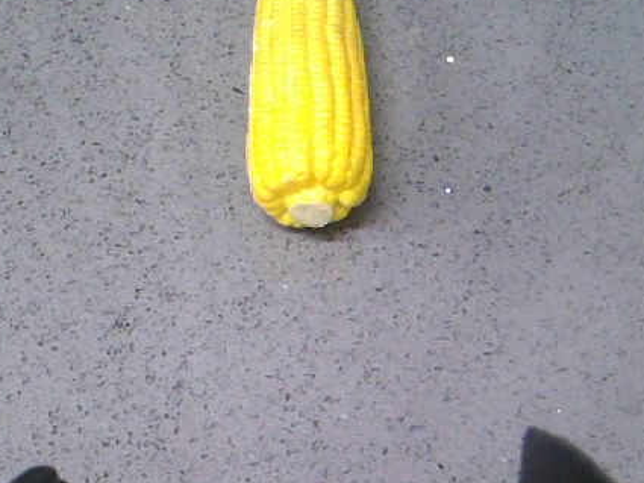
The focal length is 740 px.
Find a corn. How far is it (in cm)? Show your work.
Pixel: (309, 130)
Opposite edges: (250, 96), (367, 96)
Span in pixels = 367 - 250 = 117 px
Real span: about 4.9 cm
Distance from the camera = focal length * real span / span in pixels = 740 * 4.9 / 117 = 31.0 cm
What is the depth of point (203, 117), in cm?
35.4
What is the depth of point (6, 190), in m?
0.33
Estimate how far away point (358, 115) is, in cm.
30.4
